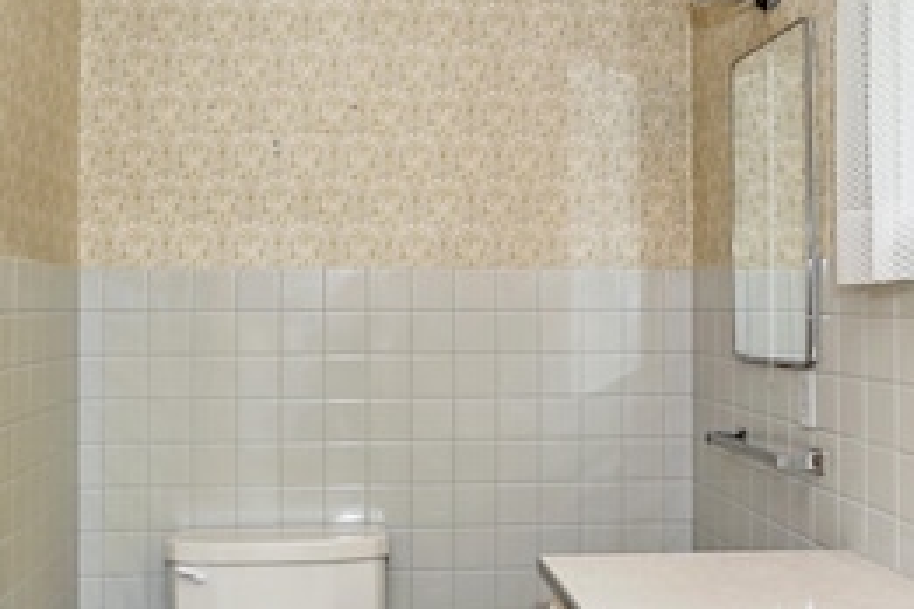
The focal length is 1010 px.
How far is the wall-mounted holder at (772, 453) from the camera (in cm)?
198.4
